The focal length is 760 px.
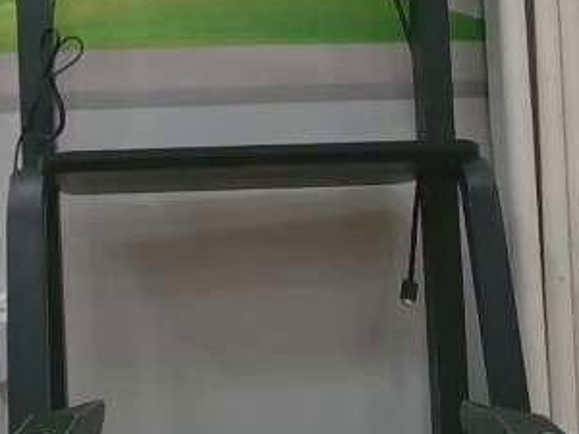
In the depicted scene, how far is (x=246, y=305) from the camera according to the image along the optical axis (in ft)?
3.512

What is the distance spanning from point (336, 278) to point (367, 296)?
5.2 centimetres

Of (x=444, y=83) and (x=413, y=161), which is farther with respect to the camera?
(x=444, y=83)

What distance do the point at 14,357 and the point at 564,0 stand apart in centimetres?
81.5

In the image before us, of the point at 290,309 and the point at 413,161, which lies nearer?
the point at 413,161

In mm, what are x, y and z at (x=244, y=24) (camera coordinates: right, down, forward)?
(-67, -277, 1091)

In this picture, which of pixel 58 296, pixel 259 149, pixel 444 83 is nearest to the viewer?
pixel 259 149

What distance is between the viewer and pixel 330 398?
1.083 m

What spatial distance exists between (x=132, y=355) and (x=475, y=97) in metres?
0.626

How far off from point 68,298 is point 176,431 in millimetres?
241

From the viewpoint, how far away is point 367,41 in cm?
111.7

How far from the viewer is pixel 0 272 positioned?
1.022 meters

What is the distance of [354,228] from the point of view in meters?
1.097

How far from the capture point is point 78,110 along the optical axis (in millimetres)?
1050

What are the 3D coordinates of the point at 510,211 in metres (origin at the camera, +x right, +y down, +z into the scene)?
(0.292, -0.007, 1.025)

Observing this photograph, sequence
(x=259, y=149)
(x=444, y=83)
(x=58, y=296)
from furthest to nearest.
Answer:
1. (x=444, y=83)
2. (x=58, y=296)
3. (x=259, y=149)

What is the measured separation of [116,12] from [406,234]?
0.521 meters

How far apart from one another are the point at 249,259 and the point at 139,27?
14.31 inches

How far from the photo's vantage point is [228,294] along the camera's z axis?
1068 millimetres

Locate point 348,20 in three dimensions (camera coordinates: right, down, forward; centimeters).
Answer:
(8.3, -28.6, 111.4)

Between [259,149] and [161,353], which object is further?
[161,353]

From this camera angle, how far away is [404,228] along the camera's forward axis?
1109 millimetres

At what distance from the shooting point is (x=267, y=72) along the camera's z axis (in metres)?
1.093
